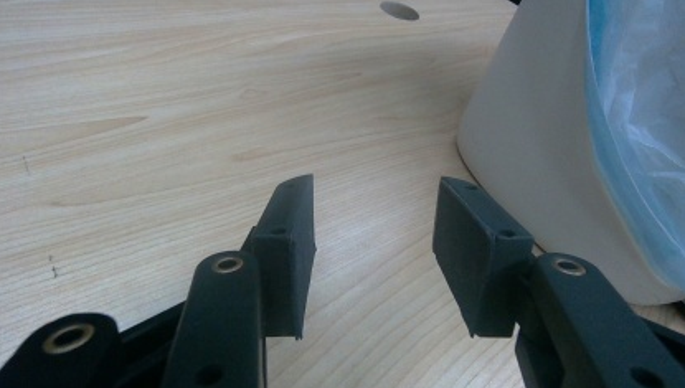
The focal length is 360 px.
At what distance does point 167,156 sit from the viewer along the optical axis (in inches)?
8.16

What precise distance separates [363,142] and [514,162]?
0.098m

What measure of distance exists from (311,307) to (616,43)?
17.1 cm

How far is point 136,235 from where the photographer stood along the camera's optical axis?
0.171m

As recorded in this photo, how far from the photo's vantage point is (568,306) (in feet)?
0.194

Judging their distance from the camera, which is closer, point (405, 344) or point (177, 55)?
point (405, 344)

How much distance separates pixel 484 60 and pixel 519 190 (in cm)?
22.3

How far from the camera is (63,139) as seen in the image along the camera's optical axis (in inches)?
7.82

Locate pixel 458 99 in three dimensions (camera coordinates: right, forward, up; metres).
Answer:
(0.103, 0.320, 0.084)

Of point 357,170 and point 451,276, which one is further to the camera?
point 357,170

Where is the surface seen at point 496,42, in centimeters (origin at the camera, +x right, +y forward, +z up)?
(18.5, 42.9, 18.3)

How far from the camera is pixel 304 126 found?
0.821 feet

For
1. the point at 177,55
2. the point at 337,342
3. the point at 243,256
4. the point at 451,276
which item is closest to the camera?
the point at 243,256

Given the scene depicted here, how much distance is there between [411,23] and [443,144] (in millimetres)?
209

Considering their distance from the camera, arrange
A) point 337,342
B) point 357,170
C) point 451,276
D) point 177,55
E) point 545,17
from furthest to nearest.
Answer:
1. point 177,55
2. point 357,170
3. point 545,17
4. point 337,342
5. point 451,276

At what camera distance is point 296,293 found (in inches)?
3.18

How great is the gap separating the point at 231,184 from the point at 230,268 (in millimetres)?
138

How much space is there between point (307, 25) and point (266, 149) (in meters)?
0.186

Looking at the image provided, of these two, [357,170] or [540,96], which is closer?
[540,96]

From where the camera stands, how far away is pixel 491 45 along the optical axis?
41.8 cm

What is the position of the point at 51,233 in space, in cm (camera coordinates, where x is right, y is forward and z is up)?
(-13.3, 16.3, -1.8)

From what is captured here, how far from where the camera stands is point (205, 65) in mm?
272

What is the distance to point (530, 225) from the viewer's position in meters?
0.221
